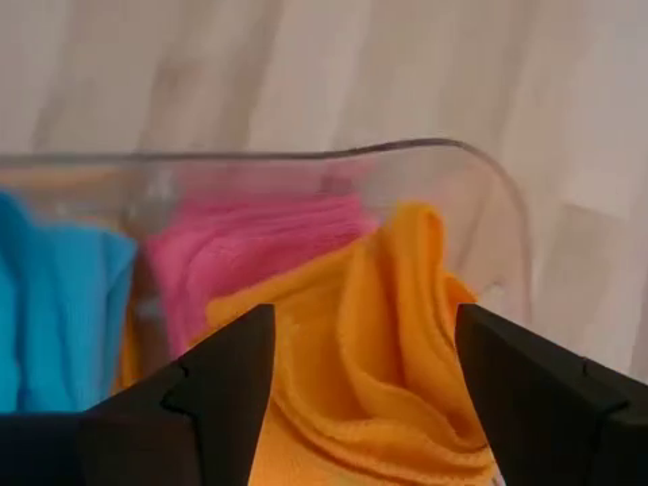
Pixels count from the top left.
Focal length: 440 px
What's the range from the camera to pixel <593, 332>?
0.259 m
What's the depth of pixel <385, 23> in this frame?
0.227 m
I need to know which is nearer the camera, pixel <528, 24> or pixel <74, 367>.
pixel <74, 367>
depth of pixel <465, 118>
0.237 m
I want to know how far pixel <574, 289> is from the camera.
0.255 m
